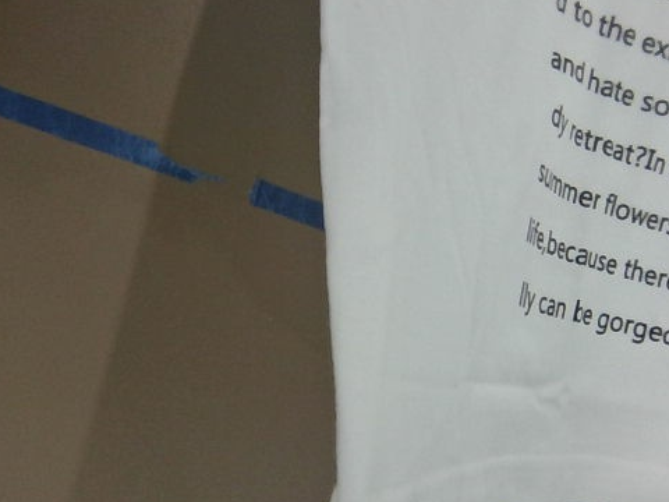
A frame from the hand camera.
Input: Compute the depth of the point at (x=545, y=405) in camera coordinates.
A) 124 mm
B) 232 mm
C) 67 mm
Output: B
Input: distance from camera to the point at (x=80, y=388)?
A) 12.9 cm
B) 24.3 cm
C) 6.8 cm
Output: B
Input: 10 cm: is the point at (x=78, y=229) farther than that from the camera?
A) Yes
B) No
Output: A
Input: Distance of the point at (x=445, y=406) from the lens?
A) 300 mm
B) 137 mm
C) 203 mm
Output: C
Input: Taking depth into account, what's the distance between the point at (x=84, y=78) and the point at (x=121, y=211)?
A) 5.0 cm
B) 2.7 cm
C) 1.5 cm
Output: A
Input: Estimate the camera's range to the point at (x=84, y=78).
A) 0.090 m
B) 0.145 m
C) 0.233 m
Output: C
